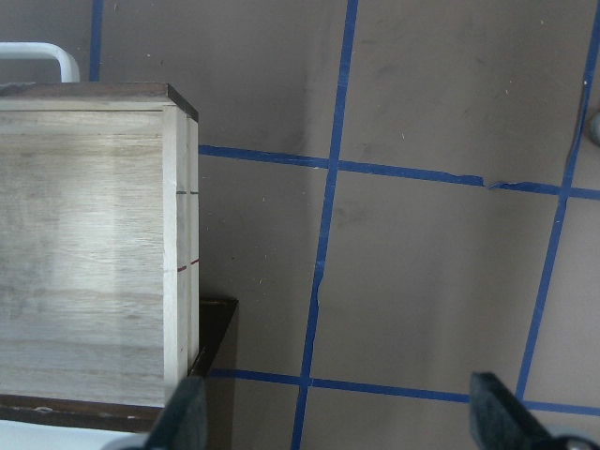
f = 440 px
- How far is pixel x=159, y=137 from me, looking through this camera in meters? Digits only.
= 0.316
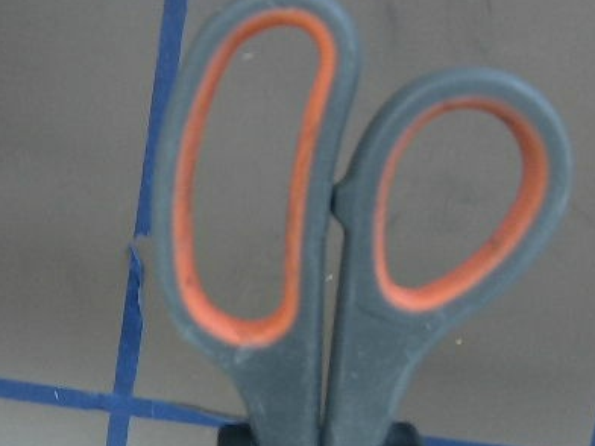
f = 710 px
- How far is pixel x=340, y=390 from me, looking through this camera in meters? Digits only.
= 0.143
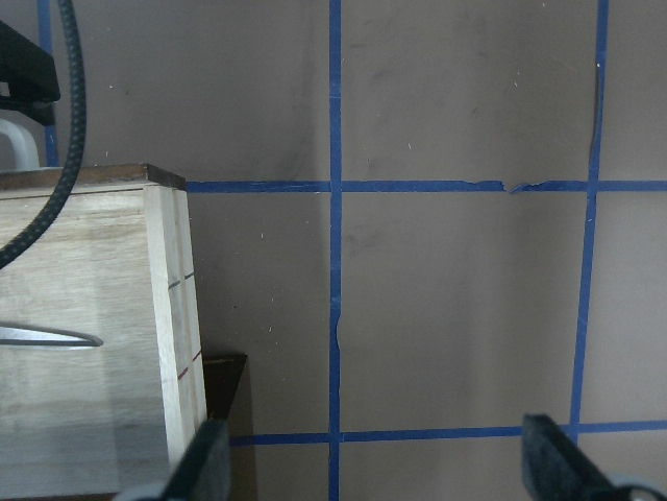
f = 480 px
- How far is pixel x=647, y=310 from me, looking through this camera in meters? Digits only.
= 0.469
